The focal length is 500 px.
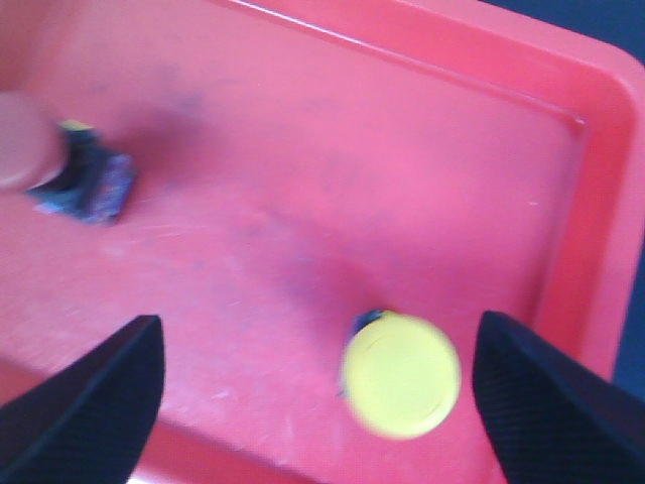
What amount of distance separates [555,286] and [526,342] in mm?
159

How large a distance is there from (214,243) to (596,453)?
8.03 inches

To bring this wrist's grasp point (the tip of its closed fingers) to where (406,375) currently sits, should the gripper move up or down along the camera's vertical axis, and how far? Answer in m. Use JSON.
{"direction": "down", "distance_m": 0.020}

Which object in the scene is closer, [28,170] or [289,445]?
[28,170]

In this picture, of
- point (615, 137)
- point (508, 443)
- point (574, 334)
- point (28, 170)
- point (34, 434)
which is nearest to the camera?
point (34, 434)

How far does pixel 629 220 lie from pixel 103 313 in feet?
0.814

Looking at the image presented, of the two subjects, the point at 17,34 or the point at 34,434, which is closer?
the point at 34,434

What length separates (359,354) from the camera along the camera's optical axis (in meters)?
0.167

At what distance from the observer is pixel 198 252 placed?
0.249 meters

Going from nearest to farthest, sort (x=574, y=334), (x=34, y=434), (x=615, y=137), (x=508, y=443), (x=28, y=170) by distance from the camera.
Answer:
(x=34, y=434), (x=508, y=443), (x=28, y=170), (x=574, y=334), (x=615, y=137)

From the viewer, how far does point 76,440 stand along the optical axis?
6.8cm

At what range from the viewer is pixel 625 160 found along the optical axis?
232 mm

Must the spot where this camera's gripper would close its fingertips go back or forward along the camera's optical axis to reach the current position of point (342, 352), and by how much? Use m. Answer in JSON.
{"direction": "forward", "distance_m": 0.120}

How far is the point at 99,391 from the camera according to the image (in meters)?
0.082

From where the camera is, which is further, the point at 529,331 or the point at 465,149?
the point at 465,149

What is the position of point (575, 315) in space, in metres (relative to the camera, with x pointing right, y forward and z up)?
(0.114, 0.223, -0.039)

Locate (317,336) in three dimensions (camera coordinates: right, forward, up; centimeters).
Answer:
(-0.1, 24.1, -5.3)

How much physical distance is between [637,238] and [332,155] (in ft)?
0.481

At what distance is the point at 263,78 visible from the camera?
27.0 centimetres

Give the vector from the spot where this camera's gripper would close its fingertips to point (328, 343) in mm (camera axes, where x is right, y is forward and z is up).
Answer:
(4, 120, -26)

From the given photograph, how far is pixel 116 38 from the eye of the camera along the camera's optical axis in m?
0.273

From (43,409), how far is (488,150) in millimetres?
238

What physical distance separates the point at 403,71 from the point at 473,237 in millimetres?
97

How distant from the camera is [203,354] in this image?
23.9 cm

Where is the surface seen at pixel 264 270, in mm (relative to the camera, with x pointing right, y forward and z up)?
(-28, 247, -22)

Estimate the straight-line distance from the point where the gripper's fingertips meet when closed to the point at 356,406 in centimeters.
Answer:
5.4

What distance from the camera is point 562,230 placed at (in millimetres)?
253
